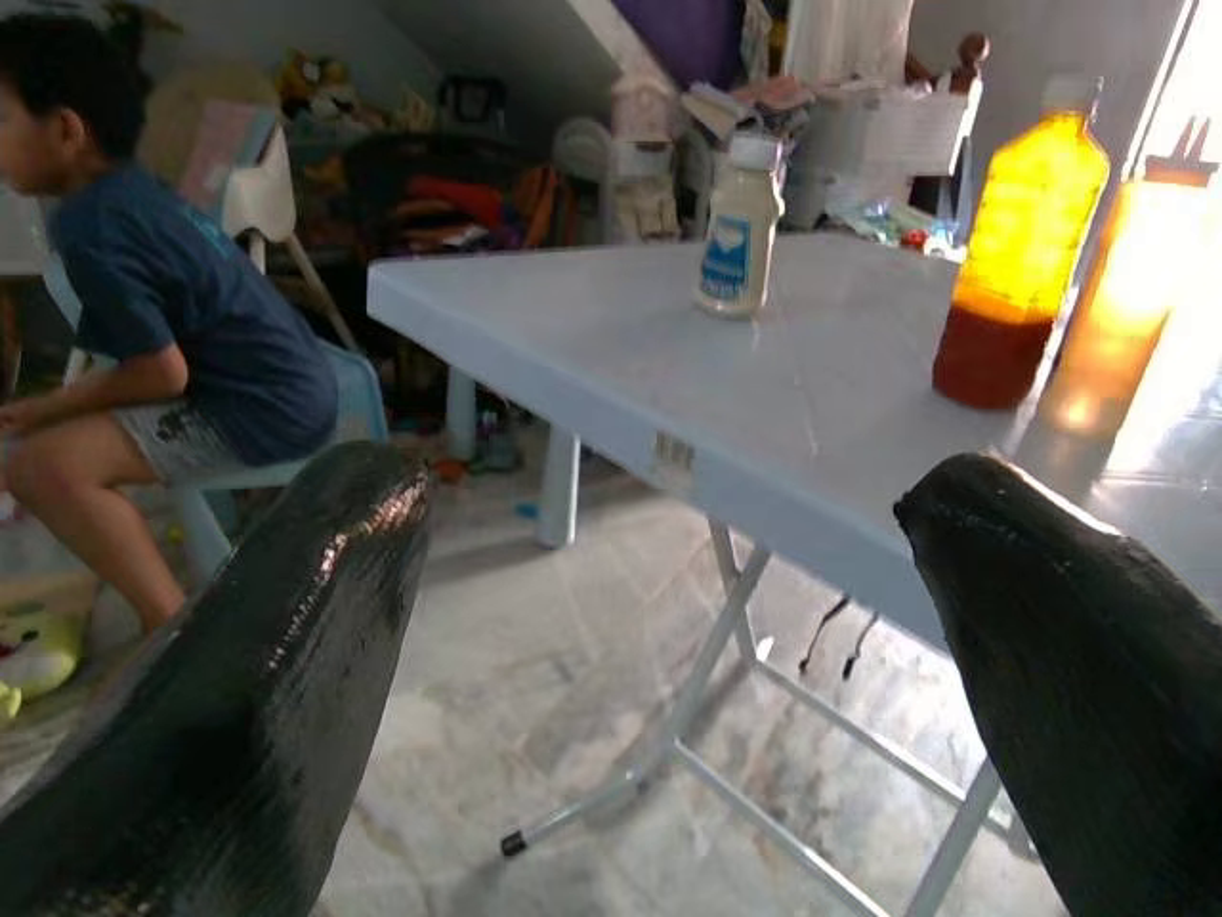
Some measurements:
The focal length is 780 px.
estimated width of the orange bottle near (1016, 239) ... 64 millimeters
farther from camera (the orange bottle near (1016, 239) vs the small white bottle near (739, 222)) ... the small white bottle
